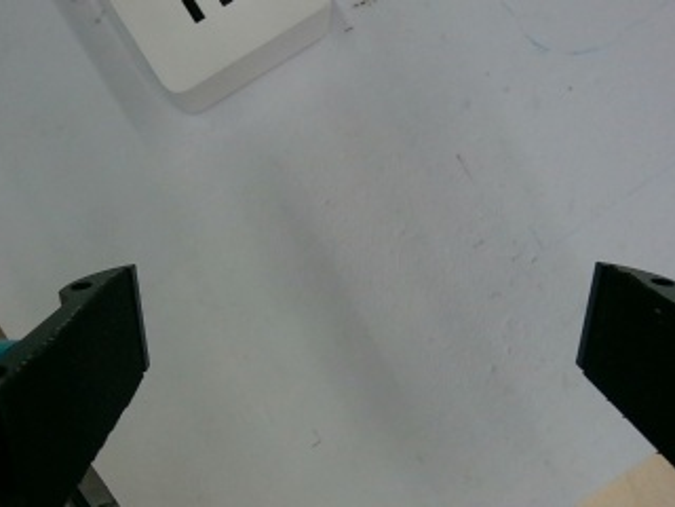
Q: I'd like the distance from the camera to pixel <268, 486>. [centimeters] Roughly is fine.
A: 22 cm
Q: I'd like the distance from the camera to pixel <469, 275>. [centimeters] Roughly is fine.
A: 23 cm
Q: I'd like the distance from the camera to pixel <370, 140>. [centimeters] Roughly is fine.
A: 23 cm
